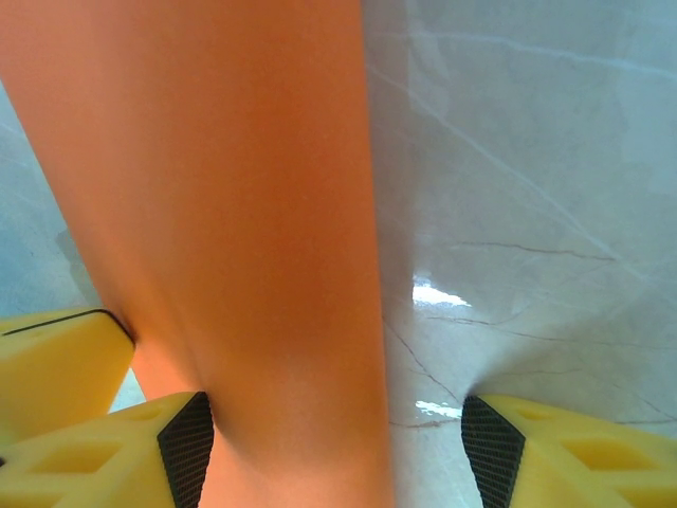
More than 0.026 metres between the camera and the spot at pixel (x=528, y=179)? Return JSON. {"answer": true}
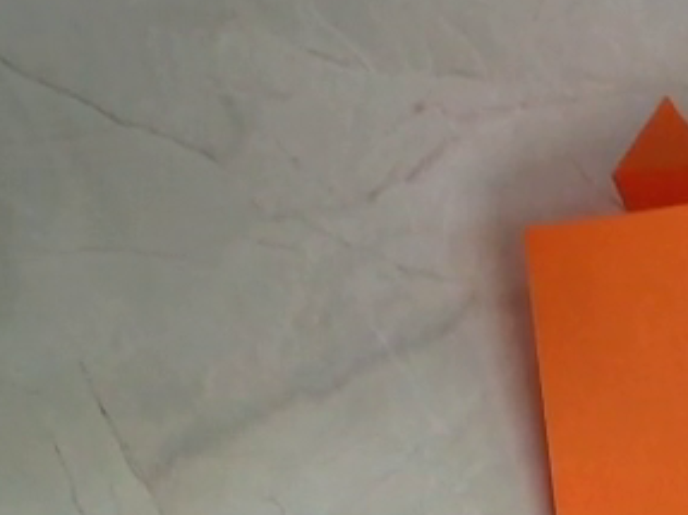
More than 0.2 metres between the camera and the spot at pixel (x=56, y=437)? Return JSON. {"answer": false}
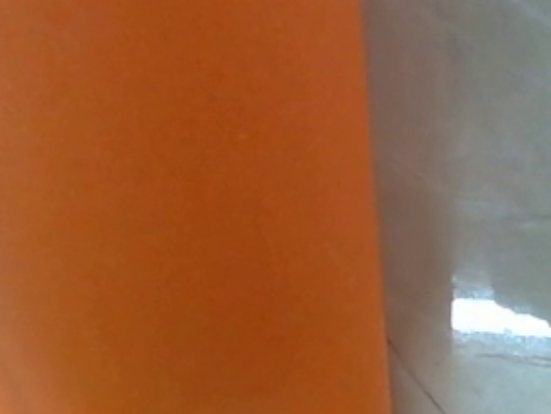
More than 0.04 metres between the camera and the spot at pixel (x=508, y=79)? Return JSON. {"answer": true}
